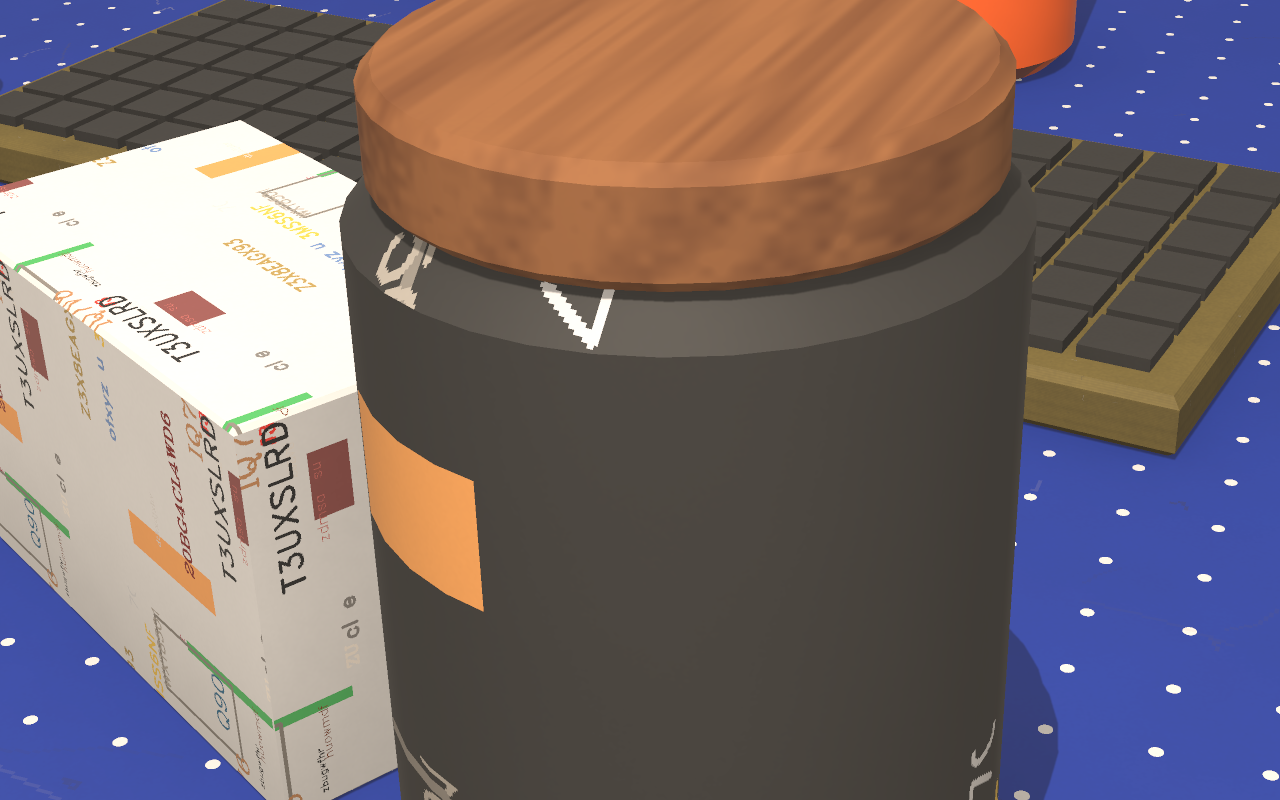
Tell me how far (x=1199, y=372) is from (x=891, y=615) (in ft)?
0.683

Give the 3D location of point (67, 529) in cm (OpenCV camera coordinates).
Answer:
(-10.4, 2.3, 37.5)

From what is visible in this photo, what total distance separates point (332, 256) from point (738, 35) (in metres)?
0.120

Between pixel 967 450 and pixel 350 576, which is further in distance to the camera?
pixel 350 576

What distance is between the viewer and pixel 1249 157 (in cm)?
56.7

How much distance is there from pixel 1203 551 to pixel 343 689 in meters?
0.169

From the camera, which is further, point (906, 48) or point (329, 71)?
point (329, 71)

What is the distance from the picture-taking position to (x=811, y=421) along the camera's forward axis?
22.7cm

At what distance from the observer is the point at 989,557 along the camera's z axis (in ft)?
0.841

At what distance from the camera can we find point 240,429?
29.9cm

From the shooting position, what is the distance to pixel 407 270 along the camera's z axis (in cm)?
23.6

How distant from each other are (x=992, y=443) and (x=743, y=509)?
0.117ft

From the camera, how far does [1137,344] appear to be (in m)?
0.434

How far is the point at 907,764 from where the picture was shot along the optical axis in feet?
0.843

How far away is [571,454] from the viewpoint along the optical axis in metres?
0.229

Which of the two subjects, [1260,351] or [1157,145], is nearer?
[1260,351]

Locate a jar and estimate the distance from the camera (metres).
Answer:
(692, 395), 0.223 metres

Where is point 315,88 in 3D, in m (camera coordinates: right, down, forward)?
(-0.092, -0.089, 0.591)
